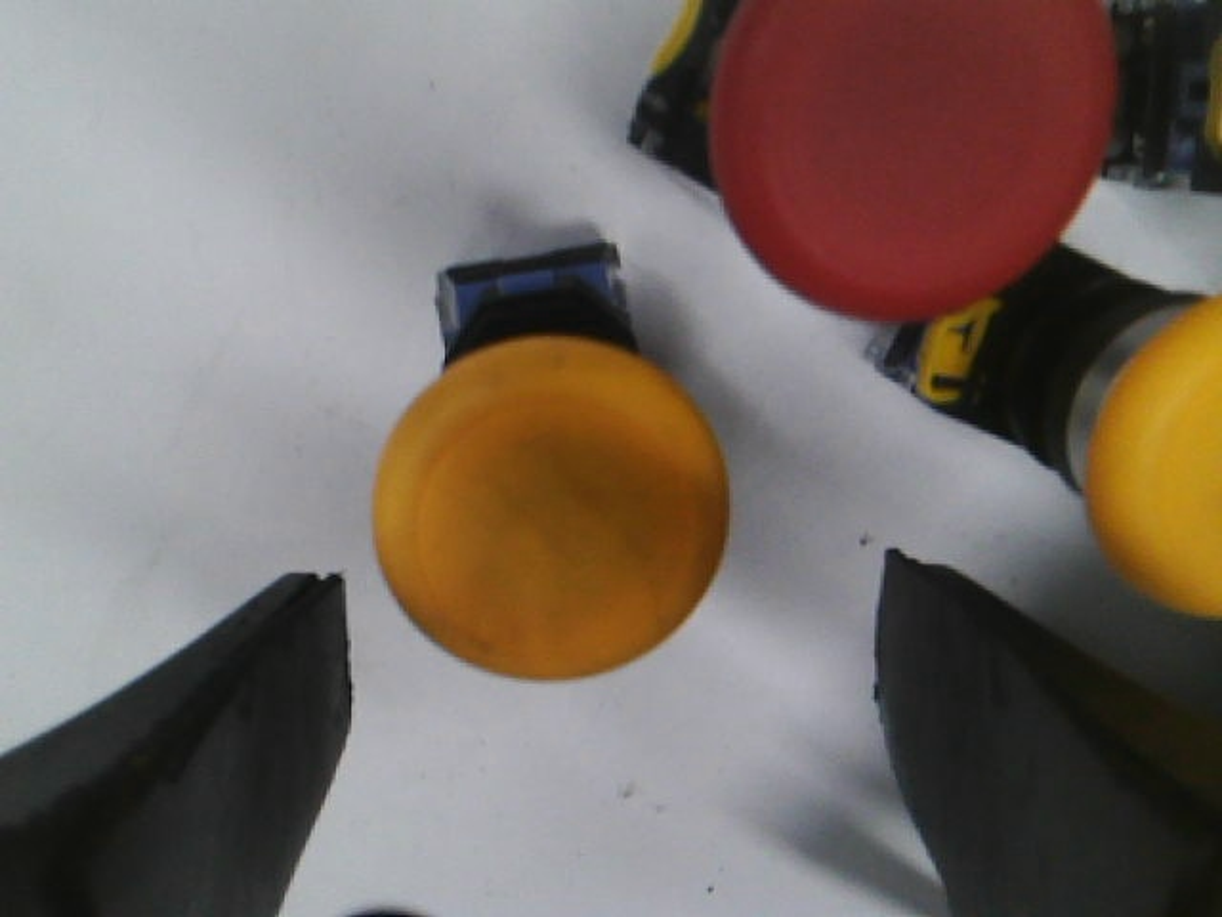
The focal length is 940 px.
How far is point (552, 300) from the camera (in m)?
0.14
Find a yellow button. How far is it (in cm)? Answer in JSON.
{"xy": [550, 505], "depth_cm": 9.7}
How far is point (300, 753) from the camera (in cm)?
10.0
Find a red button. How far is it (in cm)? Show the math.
Location: (915, 144)
Edge pixels: (711, 161), (1102, 161)
Apparent span = 1102 - 711 = 391 px
Actual span: about 3.7 cm
Depth = focal length * actual span / apparent span = 940 * 3.7 / 391 = 8.9 cm
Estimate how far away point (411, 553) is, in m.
0.10
